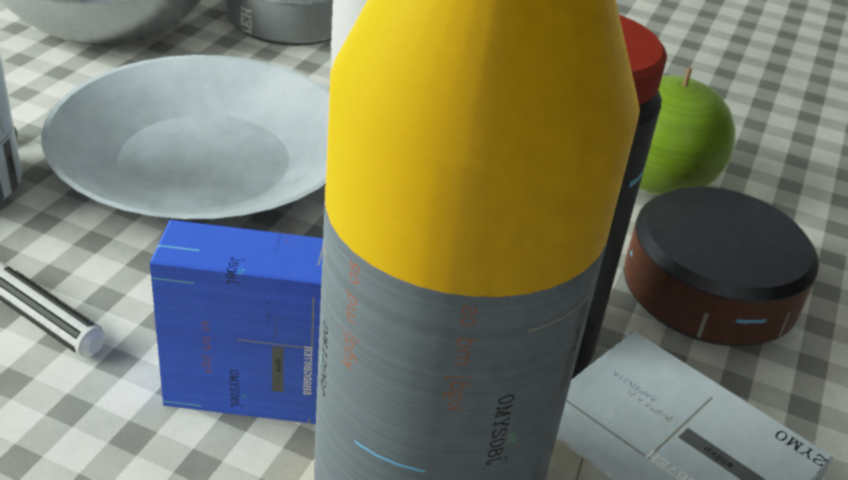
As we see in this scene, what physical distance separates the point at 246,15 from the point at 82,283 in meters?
0.25

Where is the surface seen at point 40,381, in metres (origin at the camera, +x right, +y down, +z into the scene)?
(-0.154, 0.057, 0.404)

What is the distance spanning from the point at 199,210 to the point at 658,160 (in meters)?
0.23

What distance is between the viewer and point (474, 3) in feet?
0.69

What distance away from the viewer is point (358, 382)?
271mm

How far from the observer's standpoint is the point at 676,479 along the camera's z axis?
0.36 m

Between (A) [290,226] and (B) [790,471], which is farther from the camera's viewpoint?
(A) [290,226]

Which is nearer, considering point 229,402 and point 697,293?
point 229,402

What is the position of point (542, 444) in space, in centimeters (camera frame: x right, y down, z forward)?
(3.4, 5.9, 29.1)

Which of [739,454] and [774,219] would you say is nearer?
[739,454]

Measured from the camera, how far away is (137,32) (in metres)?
0.60

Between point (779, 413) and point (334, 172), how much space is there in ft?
0.88

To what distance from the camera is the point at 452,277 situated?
0.775ft

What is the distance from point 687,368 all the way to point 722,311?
51 mm

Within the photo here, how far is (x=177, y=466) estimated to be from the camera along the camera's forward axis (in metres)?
0.38

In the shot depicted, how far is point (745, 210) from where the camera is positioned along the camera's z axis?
19.12 inches

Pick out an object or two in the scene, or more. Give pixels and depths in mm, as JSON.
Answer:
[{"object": "box", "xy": [238, 320], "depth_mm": 368}, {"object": "can", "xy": [720, 266], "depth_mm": 448}]

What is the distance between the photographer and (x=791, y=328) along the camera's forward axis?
0.47 m
